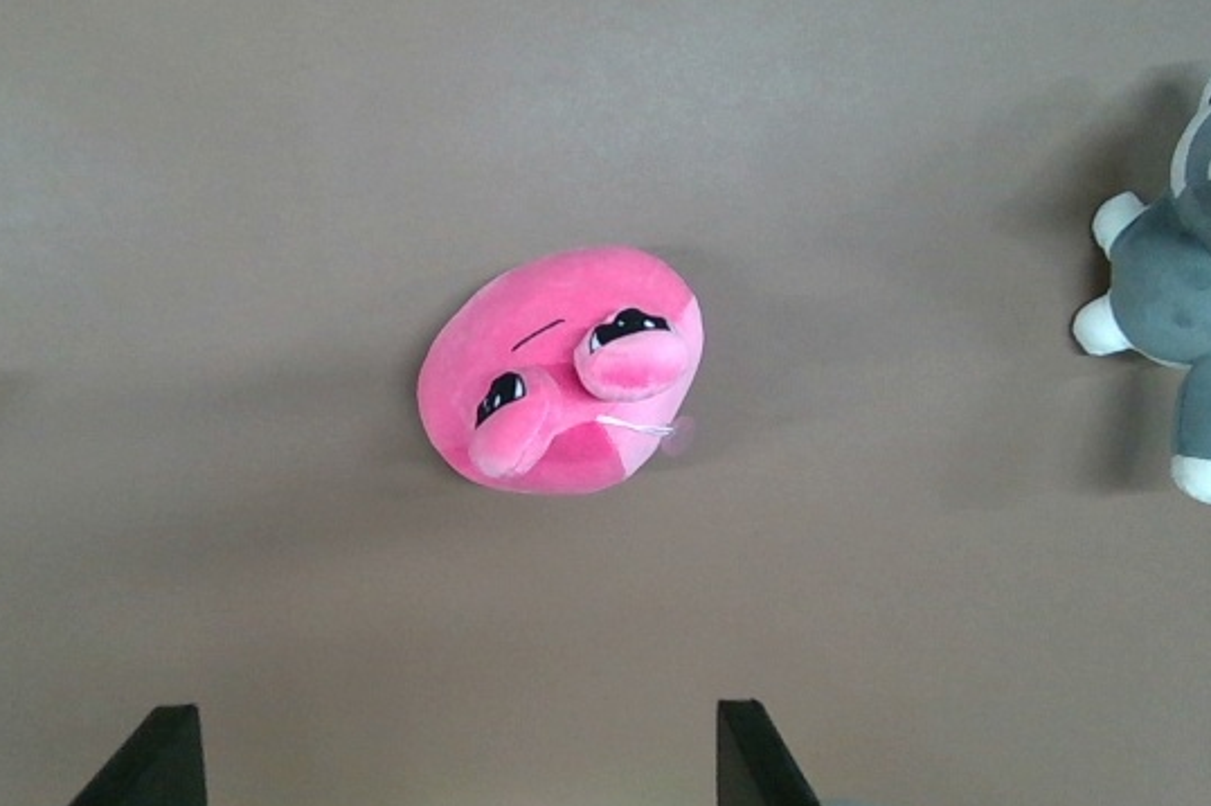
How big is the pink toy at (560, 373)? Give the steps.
Real size ≈ 14.0 cm
Edges: (560, 255), (560, 491)
Size in the image = 491 - 255 = 236 px
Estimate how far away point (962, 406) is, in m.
0.629
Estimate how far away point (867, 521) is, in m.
0.648
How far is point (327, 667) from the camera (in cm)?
68.3
